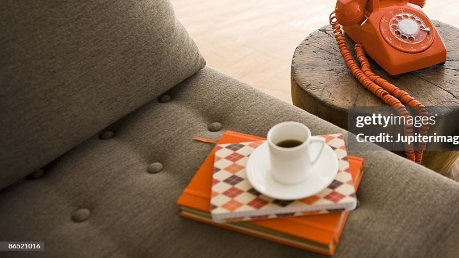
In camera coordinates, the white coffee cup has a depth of 1.09 m.
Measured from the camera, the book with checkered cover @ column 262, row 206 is 1.10 m away.
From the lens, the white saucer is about 1.11 m away.
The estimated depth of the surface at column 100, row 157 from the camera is 1.27 m.
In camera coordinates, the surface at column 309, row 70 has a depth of 1.45 m.
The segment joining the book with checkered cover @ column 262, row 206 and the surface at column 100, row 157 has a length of 0.30 m.
